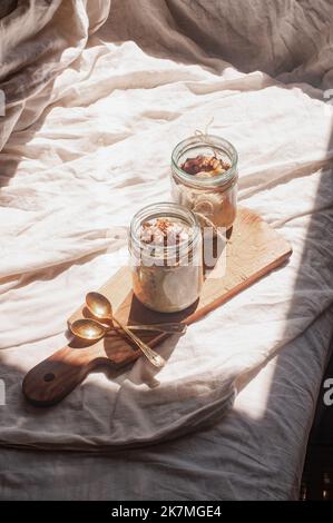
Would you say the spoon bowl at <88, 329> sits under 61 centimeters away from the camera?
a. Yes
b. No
b
